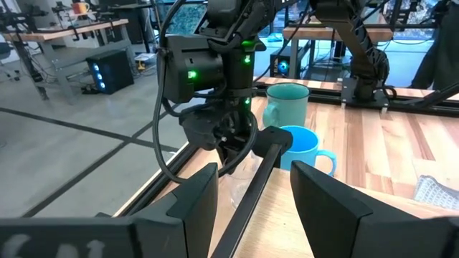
Quick check: is the end effector to the left of the blue mug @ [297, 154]?
Yes
Toward which side of the picture must the handle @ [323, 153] be pushed to come into line with the gripper?
Left
